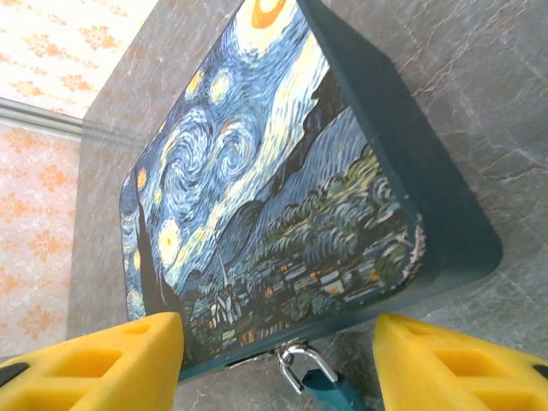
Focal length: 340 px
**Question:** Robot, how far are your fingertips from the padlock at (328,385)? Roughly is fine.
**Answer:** 3 in.

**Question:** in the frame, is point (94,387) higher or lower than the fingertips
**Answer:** Lower.

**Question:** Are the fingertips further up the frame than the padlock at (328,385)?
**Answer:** Yes.

